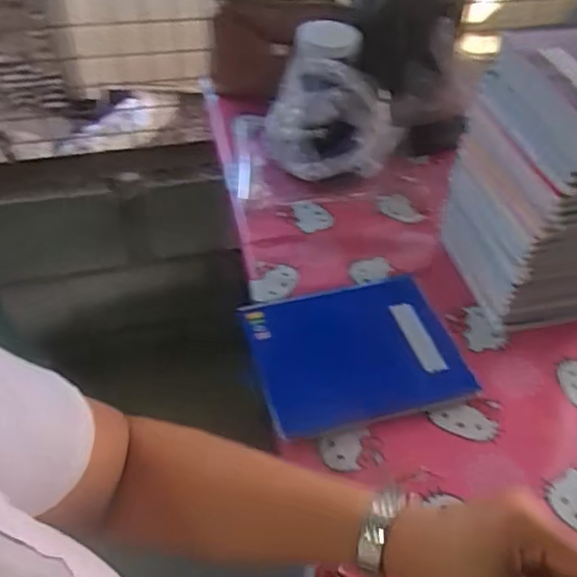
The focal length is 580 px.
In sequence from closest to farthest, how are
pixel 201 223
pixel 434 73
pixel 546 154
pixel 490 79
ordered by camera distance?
pixel 546 154, pixel 490 79, pixel 434 73, pixel 201 223

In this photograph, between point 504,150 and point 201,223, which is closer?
point 504,150

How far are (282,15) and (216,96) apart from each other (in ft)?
0.626

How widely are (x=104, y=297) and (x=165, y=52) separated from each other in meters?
0.561

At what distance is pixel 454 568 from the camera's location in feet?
1.012

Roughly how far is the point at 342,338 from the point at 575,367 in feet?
0.967

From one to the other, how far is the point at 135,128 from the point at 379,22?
1.756 feet

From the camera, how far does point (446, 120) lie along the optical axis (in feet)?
3.561

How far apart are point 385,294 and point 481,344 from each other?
14.0 centimetres

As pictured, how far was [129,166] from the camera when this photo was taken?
1.290m

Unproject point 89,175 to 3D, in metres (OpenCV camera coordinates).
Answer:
(-0.420, -0.231, 1.285)

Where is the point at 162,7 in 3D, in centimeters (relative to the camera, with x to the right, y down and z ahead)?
(-22.0, -48.3, 109.8)

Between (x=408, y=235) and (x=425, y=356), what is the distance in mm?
242

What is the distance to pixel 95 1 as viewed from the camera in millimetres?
1069

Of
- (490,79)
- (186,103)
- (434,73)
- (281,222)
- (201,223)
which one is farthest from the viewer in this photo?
(201,223)

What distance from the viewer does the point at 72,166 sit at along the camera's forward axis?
126.4 cm

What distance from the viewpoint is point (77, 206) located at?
52.06 inches

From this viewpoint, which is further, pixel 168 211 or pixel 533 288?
pixel 168 211

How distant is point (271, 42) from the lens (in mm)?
1040

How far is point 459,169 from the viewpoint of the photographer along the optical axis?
81.2cm

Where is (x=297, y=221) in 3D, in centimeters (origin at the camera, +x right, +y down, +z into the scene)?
(1.4, -9.6, 90.0)

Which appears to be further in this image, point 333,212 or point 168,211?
point 168,211

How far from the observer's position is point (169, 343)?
143.4 centimetres
